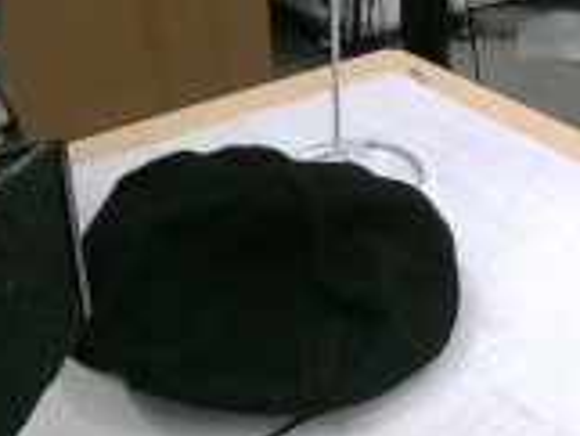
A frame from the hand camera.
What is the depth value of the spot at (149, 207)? 46.9 cm.
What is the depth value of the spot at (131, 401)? 47.4 cm.
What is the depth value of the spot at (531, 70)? 256.2 cm.
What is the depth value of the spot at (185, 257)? 45.6 cm.
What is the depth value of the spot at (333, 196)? 47.6 cm.
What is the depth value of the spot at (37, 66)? 214.4 cm.
